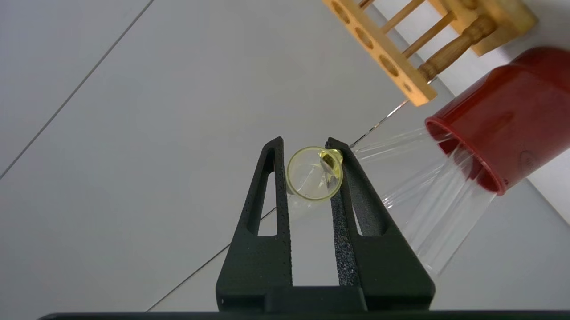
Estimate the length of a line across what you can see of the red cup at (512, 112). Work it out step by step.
Physical size ≈ 7.7 cm
Opposite edges: (486, 74), (547, 162)
Size in the image = √((547 − 486)² + (162 − 74)²) = 107 px
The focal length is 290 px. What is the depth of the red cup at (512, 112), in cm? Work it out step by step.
Depth = focal length × physical size / size in the image = 290 × 7.7 / 107 = 20.9 cm
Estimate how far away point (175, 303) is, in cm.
53.1
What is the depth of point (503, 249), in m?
0.425
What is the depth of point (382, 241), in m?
0.079
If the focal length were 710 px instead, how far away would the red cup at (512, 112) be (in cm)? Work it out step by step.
Depth = focal length × physical size / size in the image = 710 × 7.7 / 107 = 51.1 cm
